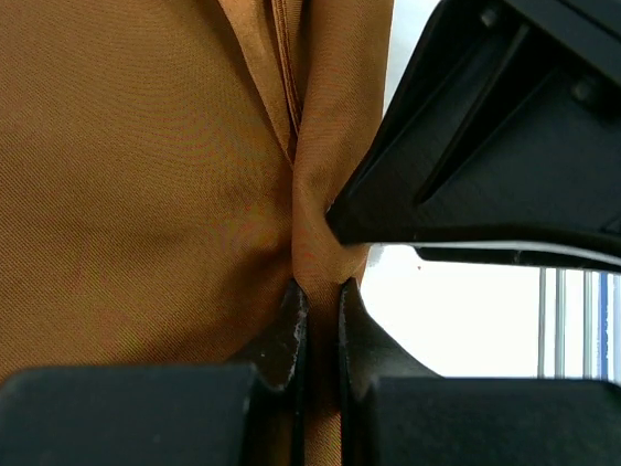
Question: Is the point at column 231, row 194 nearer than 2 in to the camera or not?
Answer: No.

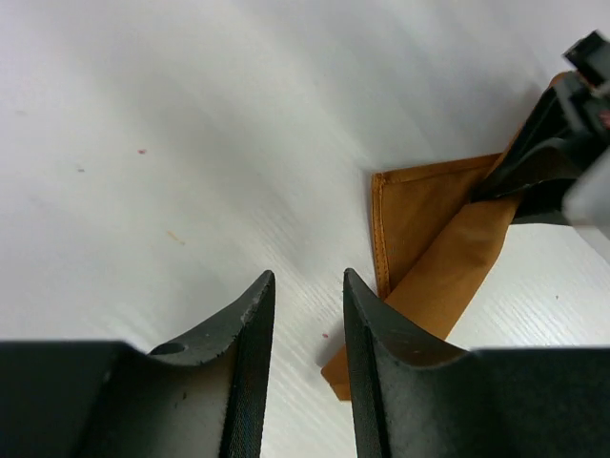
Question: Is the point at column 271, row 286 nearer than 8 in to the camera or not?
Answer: Yes.

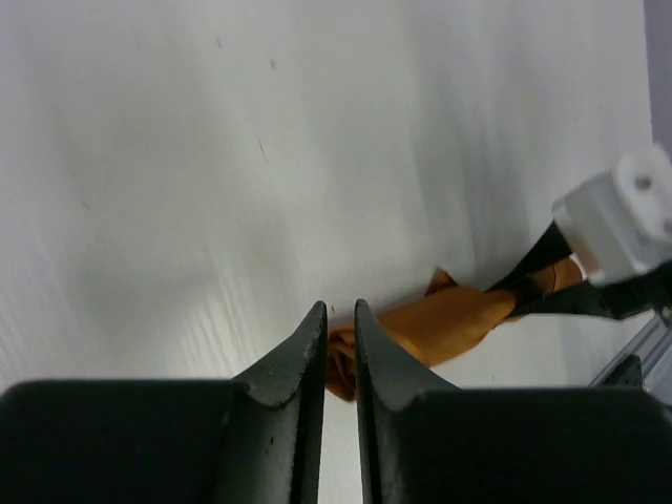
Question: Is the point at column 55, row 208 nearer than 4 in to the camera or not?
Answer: No.

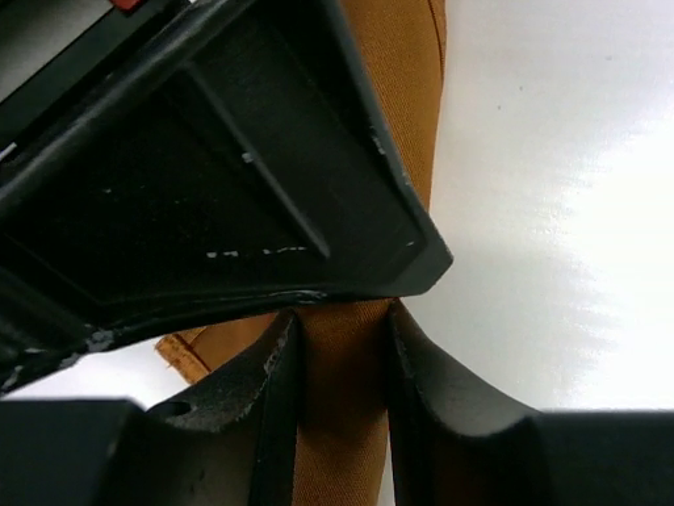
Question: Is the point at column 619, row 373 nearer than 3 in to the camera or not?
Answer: No.

